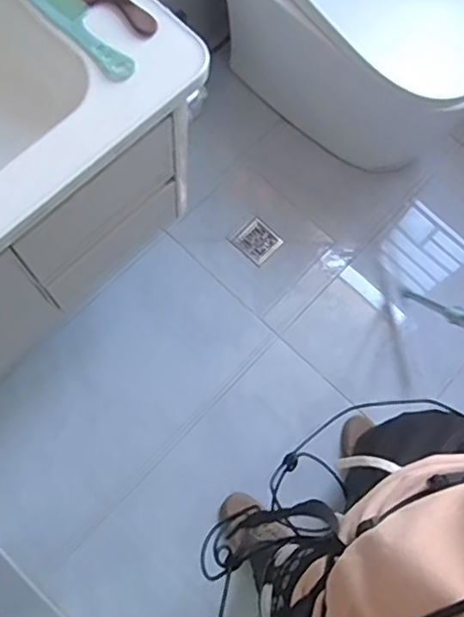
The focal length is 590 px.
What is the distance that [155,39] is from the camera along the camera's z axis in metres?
0.79

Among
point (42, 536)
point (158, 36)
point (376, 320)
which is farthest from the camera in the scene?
point (376, 320)

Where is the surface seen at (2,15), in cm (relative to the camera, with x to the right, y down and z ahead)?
(-31.3, -40.0, 82.5)

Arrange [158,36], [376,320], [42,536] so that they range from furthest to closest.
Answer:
[376,320] → [42,536] → [158,36]

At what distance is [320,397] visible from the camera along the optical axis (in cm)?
153.4

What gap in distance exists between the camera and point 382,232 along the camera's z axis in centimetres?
156.1

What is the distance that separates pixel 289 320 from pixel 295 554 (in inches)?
37.52

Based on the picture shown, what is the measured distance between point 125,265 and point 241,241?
32.0 cm

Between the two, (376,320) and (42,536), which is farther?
(376,320)

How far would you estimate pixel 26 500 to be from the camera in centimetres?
143.5

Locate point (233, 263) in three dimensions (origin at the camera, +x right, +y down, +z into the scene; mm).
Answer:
(4, -123, 1608)

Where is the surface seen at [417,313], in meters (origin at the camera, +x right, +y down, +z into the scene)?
(0.488, 0.014, 1.544)

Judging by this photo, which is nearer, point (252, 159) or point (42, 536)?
point (42, 536)

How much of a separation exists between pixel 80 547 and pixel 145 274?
693 millimetres

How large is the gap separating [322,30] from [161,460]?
1.12m

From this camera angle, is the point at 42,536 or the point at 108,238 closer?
the point at 42,536

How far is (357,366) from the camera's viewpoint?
60.99 inches

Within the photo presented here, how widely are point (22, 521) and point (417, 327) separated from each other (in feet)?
3.56

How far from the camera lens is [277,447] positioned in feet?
5.09

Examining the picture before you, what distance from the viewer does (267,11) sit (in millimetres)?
1427

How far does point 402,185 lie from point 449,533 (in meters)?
1.45

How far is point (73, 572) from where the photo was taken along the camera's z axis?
4.618ft

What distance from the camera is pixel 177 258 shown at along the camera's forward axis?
1586 millimetres
